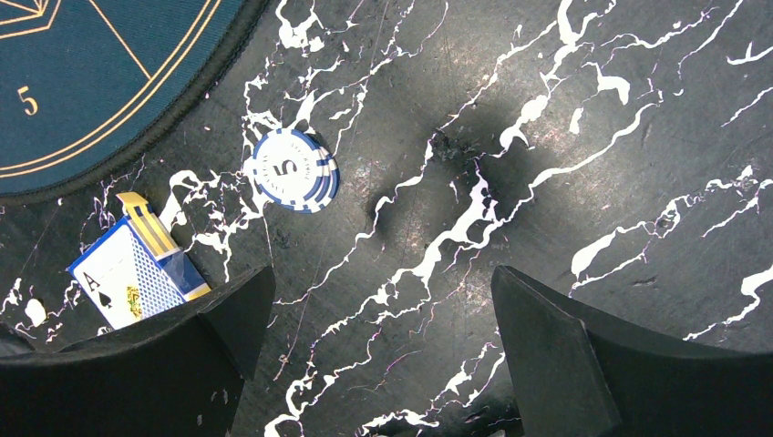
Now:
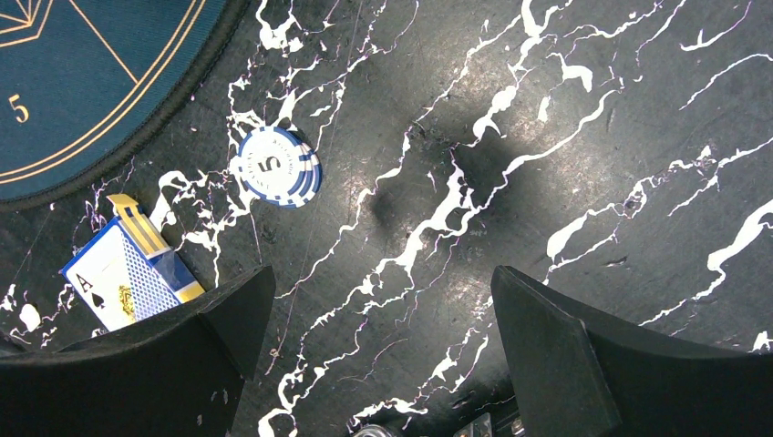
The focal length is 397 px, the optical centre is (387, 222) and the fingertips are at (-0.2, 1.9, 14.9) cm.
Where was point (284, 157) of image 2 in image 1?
[301, 162]
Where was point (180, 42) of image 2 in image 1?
[195, 37]
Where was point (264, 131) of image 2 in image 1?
[281, 133]
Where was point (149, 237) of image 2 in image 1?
[159, 237]
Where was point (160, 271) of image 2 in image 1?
[170, 273]
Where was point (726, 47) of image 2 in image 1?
out of view
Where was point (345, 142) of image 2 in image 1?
[364, 147]
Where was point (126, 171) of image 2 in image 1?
[136, 169]
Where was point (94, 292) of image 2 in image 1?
[101, 291]
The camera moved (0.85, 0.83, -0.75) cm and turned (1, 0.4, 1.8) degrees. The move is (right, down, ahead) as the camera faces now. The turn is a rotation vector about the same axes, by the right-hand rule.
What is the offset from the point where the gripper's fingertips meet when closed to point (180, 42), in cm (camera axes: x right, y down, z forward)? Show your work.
Same point in image 1: (195, 37)
Lens distortion: small
With the camera's turn undone = (195, 37) rotated by (-1, -0.4, -1.8) degrees = (187, 51)
Parallax in y = 51 − 42 = 9 px, too small to triangulate
Depth by eye ≈ 21.4 cm
Right of the camera ≈ -11.3 cm
Down from the camera ≈ -9.9 cm
Offset = (right, down, depth) − fingertips = (-11.3, -9.9, 21.4) − (-0.2, 1.9, 14.9) = (-11.1, -11.8, 6.5) cm
Between the fingers? no
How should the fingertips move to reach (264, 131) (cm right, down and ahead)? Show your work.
Same point in image 1: (281, 133)
Lens distortion: small
With the camera's turn undone = (281, 133) rotated by (-1, -0.4, -1.8) degrees = (276, 143)
Parallax in x = 276 − 264 = 12 px
Pixels from centre = 276 − 387 = -111 px
Depth = (focal length × move right − pixels from centre × move ahead) / parallax = (397 × 0.85 − (-111) × (-0.75)) / 12 = (337.45 − 83.25) / 12 = 254.2 / 12 = 21.2 cm
Right of the camera = (x − centre x) × depth / focal length = (264 − 387) × 21.2 / 397 = -6.6 cm
Down from the camera = (y − centre y) × depth / focal length = (131 − 222) × 21.2 / 397 = -4.9 cm
Offset = (right, down, depth) − fingertips = (-6.6, -4.9, 21.2) − (-0.2, 1.9, 14.9) = (-6.4, -6.8, 6.3) cm
Between the fingers? no
